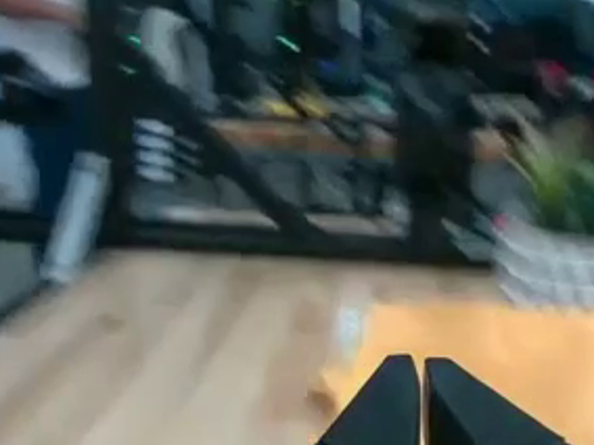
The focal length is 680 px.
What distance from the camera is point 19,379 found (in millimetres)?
507

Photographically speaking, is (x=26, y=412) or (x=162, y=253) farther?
(x=162, y=253)

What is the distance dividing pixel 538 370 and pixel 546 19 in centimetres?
371.3

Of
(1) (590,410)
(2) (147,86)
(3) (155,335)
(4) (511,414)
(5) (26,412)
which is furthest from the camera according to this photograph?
(2) (147,86)

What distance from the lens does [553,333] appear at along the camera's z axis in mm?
401

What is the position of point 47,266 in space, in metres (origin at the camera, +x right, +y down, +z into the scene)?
(-0.250, 0.046, 0.717)

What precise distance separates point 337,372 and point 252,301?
0.210 metres

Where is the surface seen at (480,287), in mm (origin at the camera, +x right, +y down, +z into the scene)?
(191, 67, 692)

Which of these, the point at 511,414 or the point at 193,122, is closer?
the point at 511,414

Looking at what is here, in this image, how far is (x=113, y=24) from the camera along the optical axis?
0.735m

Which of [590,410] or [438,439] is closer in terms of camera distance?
[438,439]

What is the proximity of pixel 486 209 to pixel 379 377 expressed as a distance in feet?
2.236

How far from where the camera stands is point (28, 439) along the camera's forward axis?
0.431 metres

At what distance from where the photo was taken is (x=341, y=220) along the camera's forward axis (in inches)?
33.43

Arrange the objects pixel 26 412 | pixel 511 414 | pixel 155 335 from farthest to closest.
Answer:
pixel 155 335
pixel 26 412
pixel 511 414

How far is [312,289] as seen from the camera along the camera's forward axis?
68.5 cm

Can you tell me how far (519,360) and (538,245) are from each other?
87mm

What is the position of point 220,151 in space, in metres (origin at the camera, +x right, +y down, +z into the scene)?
(-0.081, -0.077, 0.771)

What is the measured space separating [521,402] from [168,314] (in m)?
0.345

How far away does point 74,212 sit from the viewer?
2.443 feet

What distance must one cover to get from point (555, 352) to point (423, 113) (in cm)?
24.3

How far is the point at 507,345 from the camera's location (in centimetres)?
40.7

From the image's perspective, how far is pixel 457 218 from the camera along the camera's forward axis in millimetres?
748
